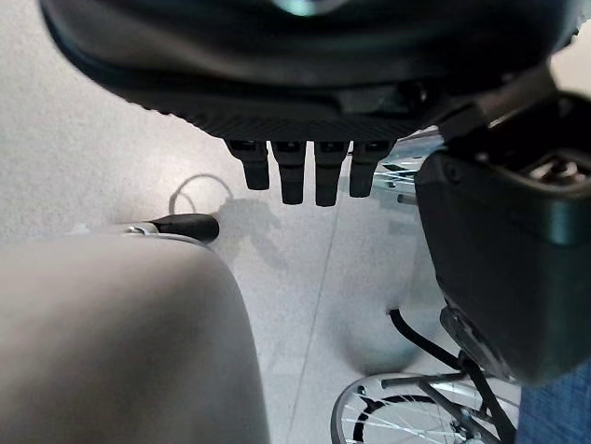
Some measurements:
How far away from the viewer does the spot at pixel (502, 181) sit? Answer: About 6.9 centimetres
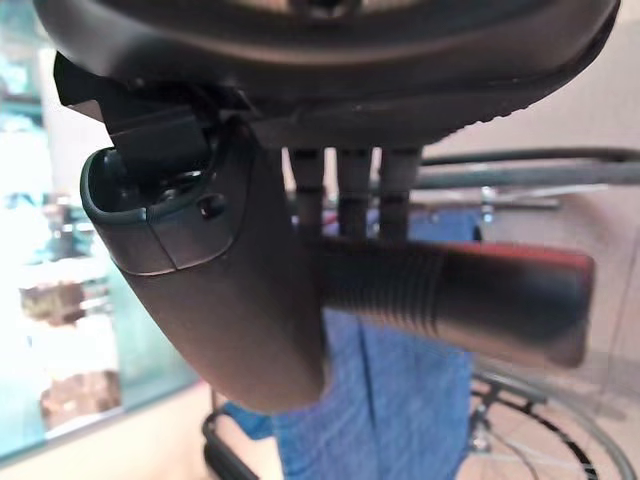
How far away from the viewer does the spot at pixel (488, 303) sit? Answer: About 8.1 centimetres
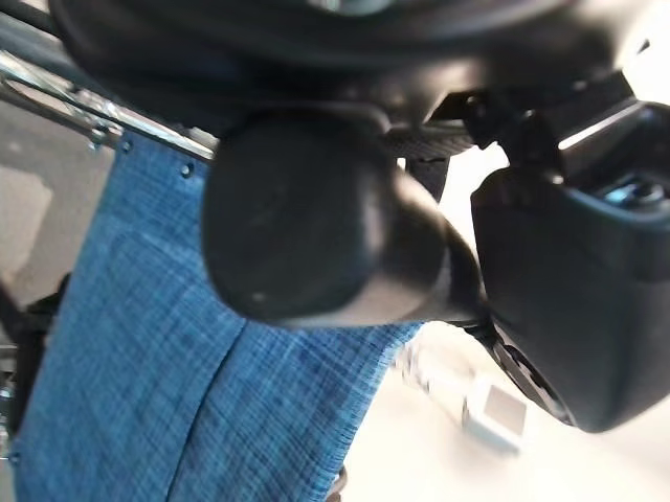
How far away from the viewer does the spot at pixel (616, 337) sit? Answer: About 6.1 centimetres
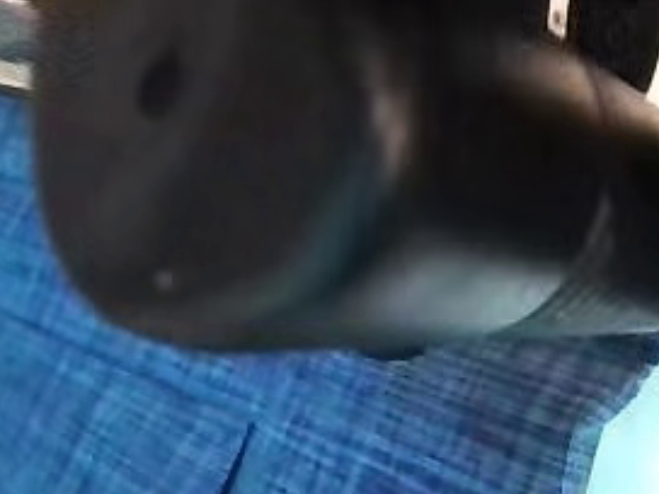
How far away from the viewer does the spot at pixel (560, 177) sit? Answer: About 6.4 centimetres
